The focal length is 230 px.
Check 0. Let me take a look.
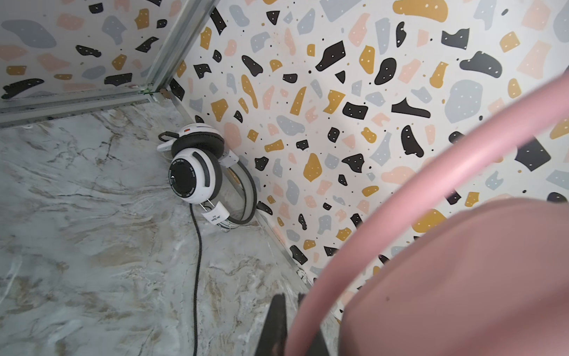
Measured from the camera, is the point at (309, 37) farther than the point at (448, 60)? Yes
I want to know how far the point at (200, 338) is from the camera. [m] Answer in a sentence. From the look of it, the point at (200, 338) is 0.388 metres from the camera.
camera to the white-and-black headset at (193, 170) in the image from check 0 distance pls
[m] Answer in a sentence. Seen from the camera, the white-and-black headset at (193, 170) in the image from check 0 lies at a depth of 0.416 metres.
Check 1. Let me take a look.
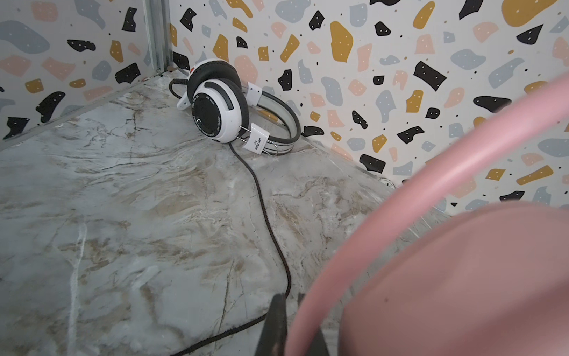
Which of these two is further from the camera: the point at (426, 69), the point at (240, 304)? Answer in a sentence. Comparing how far the point at (426, 69) and the point at (240, 304) are from the camera, the farther is the point at (426, 69).
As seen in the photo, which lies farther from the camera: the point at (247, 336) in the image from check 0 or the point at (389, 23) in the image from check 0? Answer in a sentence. Between the point at (389, 23) in the image from check 0 and the point at (247, 336) in the image from check 0, the one that lies farther from the camera is the point at (247, 336) in the image from check 0.
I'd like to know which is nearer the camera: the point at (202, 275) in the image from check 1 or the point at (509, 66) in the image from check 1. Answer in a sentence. Of the point at (202, 275) in the image from check 1 and the point at (509, 66) in the image from check 1, the lower depth value goes to the point at (202, 275) in the image from check 1.
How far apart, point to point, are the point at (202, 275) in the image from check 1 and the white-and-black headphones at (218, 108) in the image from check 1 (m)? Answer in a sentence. The Euclidean distance from the point at (202, 275) in the image from check 1 to the white-and-black headphones at (218, 108) in the image from check 1 measures 0.224 metres.
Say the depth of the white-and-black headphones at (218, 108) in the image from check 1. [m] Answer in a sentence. Looking through the camera, the white-and-black headphones at (218, 108) in the image from check 1 is about 0.367 metres away.
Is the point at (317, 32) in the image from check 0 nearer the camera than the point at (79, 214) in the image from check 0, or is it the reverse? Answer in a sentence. Of the point at (317, 32) in the image from check 0 and the point at (79, 214) in the image from check 0, the camera is closer to the point at (79, 214) in the image from check 0.
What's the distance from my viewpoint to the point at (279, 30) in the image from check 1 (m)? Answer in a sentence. The scene depth at the point at (279, 30) in the image from check 1 is 0.438 metres.
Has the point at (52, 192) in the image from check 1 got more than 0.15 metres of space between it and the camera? Yes
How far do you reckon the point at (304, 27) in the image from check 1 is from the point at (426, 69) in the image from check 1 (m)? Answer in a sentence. Between the point at (304, 27) in the image from check 1 and the point at (426, 69) in the image from check 1, the distance is 0.222 metres.
